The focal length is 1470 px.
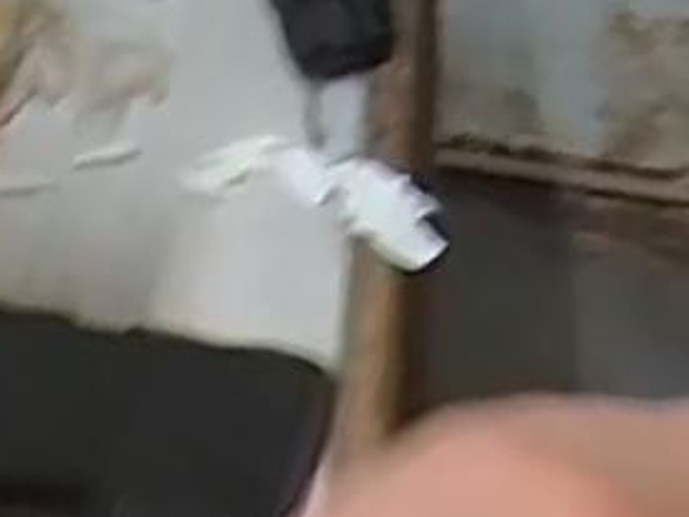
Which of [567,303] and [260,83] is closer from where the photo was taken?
[260,83]

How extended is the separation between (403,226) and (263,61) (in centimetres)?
13.2

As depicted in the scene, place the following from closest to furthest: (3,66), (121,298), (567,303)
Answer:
1. (3,66)
2. (121,298)
3. (567,303)

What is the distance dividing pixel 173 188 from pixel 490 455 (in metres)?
0.338

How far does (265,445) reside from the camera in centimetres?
64.7

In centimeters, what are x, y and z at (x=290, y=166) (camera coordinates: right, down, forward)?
(-2.2, -3.8, 61.0)

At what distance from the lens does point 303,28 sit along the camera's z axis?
677mm

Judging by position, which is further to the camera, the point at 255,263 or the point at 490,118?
the point at 490,118

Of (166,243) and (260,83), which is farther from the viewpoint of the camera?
(260,83)

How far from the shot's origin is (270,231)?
586 millimetres

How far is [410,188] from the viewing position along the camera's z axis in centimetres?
58.9

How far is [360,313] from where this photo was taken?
540 mm

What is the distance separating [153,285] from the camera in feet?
1.842

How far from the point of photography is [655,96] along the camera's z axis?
1.698 m

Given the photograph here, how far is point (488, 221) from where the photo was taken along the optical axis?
64.66 inches

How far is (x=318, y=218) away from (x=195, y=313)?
0.229 ft

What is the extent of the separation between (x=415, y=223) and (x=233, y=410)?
0.132m

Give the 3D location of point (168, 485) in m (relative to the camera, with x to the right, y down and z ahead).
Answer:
(-0.080, 0.103, 0.664)

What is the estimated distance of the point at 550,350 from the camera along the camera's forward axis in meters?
1.675

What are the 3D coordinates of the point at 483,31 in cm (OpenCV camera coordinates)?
(15.5, -25.5, 165.3)

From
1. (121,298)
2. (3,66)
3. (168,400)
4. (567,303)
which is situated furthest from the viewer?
(567,303)

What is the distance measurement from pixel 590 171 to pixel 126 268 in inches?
43.71

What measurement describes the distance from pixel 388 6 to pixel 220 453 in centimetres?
22.0
